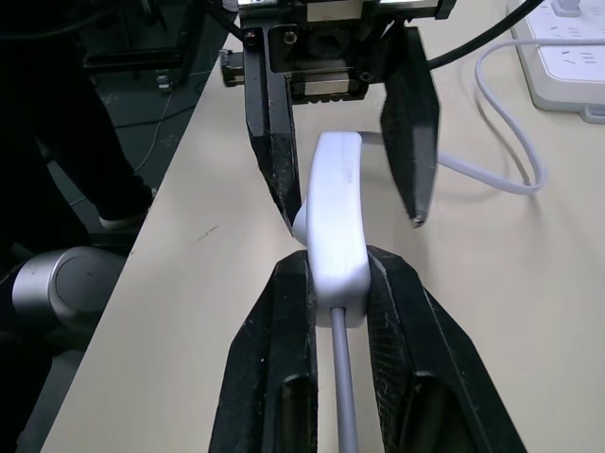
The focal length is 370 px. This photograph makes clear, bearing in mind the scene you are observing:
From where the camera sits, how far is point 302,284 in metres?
0.075

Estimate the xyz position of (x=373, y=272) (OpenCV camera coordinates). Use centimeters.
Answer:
(1.7, 1.0, 8.2)

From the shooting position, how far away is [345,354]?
7.8 centimetres

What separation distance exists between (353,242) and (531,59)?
1.025 feet

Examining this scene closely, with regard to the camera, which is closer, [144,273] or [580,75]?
[144,273]

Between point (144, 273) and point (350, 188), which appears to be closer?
point (350, 188)

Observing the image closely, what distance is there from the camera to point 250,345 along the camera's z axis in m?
0.064

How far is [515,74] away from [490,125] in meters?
0.076

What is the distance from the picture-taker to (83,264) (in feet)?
1.139

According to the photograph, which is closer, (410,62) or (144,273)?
(410,62)

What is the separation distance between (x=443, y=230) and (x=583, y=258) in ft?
0.251

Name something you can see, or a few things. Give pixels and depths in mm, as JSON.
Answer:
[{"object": "switch", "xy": [335, 213], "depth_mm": 91}]

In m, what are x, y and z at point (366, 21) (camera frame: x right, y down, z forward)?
(0.023, -0.070, 0.126)

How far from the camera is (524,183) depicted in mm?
237

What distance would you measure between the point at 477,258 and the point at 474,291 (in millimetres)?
22

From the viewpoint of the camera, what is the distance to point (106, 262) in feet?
1.201

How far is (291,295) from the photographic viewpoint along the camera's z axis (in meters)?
0.072

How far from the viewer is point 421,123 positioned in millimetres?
123
